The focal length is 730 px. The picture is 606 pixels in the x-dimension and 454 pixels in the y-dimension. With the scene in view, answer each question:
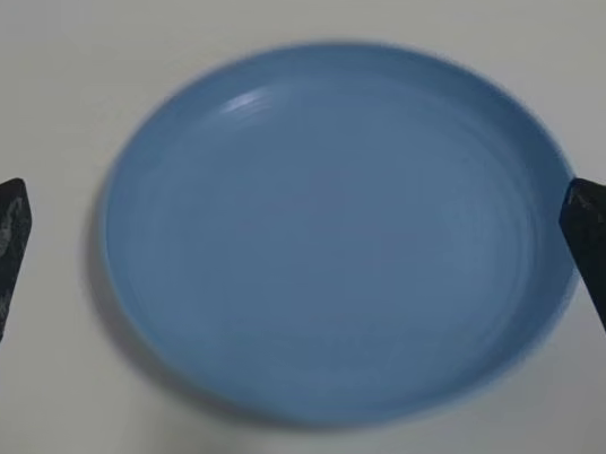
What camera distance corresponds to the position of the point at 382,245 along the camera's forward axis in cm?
31.7

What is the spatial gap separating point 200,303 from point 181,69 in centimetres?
15.5

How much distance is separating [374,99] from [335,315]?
12.0cm

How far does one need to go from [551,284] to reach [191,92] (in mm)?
181

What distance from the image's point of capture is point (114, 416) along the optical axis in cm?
27.8

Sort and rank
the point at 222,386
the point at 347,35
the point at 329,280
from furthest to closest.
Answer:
the point at 347,35 > the point at 329,280 > the point at 222,386

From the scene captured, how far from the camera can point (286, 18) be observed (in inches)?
16.66

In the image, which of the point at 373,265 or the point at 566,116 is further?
the point at 566,116

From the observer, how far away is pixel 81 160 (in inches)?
14.16

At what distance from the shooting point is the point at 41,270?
1.053 ft

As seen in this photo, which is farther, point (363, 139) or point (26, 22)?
point (26, 22)

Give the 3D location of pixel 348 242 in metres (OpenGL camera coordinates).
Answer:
(0.019, -0.007, -0.318)

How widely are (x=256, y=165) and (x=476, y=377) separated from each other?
141 mm

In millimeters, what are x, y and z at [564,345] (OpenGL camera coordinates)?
(100, -46, -292)

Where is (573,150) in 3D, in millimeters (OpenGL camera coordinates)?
(126, 36, -354)

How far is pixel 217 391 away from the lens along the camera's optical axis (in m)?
0.262

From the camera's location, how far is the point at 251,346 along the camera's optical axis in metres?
0.291

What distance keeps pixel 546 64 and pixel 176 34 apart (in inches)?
8.01

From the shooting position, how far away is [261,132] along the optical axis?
354 millimetres

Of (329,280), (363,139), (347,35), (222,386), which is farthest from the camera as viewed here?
(347,35)

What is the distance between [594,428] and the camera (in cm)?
27.1

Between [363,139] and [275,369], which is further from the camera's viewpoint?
[363,139]
